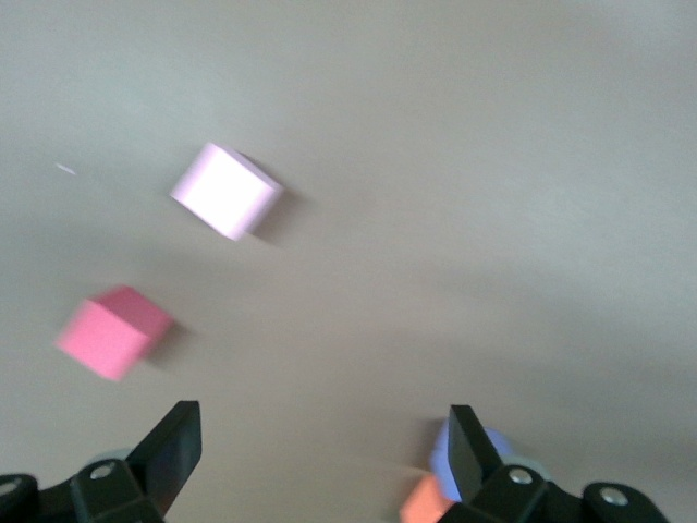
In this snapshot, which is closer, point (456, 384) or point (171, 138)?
point (171, 138)

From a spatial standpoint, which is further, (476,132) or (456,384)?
(456,384)

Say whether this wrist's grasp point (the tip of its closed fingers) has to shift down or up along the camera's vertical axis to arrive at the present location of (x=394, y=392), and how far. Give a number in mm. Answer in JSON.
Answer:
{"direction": "down", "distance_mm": 78}

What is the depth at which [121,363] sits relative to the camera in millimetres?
398

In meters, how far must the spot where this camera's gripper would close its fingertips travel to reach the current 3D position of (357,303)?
0.29

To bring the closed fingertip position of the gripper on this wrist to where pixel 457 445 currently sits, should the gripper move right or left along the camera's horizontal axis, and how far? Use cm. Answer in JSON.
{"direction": "right", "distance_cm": 4.5}

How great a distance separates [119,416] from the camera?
473 millimetres

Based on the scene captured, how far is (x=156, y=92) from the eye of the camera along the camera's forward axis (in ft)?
1.36

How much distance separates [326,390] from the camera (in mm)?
467

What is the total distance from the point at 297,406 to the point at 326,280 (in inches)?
5.82

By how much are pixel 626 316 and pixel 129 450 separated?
0.58 meters

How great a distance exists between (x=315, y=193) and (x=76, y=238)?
0.26 m

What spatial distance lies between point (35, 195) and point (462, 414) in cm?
48.2

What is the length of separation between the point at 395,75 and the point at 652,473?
526 mm

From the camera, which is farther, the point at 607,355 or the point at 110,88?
the point at 607,355

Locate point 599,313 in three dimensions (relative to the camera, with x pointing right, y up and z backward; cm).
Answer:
(26.6, -5.1, -45.1)

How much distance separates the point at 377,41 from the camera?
406 millimetres

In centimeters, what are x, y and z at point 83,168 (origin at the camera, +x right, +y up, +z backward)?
(-27.4, 10.0, -42.7)

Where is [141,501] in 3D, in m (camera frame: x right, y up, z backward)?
(-0.044, -0.049, -0.087)

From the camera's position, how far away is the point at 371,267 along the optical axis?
0.44 m

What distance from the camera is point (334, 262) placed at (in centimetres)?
44.3

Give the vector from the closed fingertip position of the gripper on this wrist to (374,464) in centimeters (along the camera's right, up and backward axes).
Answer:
(3.6, -16.5, -31.8)

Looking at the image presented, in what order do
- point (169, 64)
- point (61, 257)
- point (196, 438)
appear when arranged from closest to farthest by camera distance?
point (196, 438) → point (169, 64) → point (61, 257)

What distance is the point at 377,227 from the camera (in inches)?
17.17

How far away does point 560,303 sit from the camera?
0.45m

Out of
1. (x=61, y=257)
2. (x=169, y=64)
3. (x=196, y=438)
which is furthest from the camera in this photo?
(x=61, y=257)

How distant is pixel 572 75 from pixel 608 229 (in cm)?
15.9
